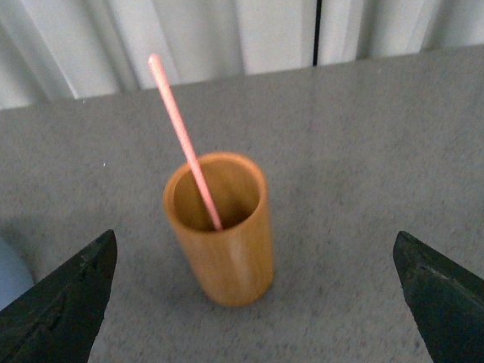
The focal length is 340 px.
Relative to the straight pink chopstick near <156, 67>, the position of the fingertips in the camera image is lower.
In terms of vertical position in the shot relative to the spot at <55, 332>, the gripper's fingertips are further up.
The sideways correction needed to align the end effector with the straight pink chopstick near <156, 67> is 2.3 inches to the left.
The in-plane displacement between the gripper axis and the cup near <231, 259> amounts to 0.0 inches to the left and 4.8 inches down.
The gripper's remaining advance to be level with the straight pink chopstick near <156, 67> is 7.1 inches.
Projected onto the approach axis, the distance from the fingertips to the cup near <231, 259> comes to 4.3 inches.
